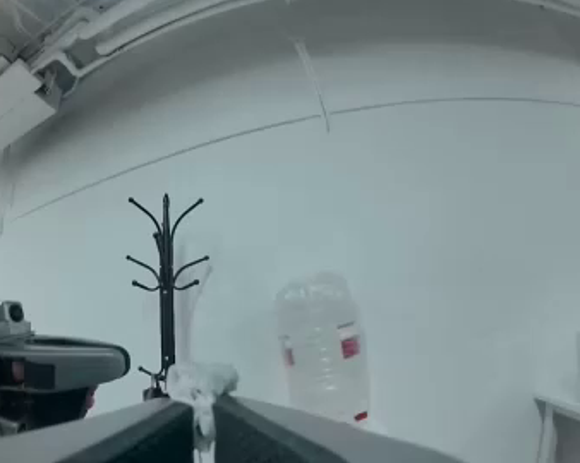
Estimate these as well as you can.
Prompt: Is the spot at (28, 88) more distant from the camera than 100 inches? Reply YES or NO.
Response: NO

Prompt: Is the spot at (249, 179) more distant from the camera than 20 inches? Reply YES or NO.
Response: YES

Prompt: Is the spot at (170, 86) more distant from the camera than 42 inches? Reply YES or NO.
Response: YES

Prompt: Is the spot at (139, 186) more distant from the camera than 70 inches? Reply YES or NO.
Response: NO

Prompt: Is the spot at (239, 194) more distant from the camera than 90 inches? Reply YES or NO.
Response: NO

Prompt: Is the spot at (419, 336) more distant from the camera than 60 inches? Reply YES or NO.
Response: NO

